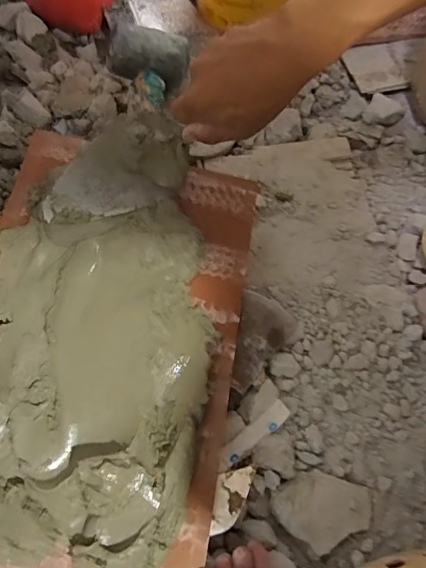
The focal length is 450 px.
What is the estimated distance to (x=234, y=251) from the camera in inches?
18.59

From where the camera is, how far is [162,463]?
0.389 metres

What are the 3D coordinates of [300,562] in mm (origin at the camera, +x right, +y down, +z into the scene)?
(81, 260, 451)

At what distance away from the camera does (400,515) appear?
1.581ft

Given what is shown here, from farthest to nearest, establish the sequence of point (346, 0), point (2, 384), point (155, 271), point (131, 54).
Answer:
1. point (131, 54)
2. point (155, 271)
3. point (2, 384)
4. point (346, 0)

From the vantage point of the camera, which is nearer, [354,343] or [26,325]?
[26,325]

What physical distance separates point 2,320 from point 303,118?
0.498 meters

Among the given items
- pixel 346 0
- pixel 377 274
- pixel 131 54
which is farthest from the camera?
pixel 377 274

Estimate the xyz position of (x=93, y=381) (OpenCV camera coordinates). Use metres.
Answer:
(-0.108, 0.085, 0.404)

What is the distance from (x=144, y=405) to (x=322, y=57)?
320mm

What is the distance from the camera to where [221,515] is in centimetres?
40.7

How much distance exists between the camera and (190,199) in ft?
1.579

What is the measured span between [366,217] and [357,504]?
0.330 m

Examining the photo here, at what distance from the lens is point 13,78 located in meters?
0.589

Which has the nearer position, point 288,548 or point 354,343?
point 288,548

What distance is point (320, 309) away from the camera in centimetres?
53.4

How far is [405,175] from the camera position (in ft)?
2.037

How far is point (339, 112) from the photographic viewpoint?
0.667 meters

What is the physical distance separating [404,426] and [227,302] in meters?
0.239

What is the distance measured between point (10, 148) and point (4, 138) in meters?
0.022

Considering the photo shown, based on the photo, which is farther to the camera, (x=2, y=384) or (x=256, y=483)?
(x=256, y=483)

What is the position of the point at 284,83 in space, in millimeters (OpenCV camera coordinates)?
(52, -151, 331)

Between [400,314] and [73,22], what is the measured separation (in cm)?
62.3
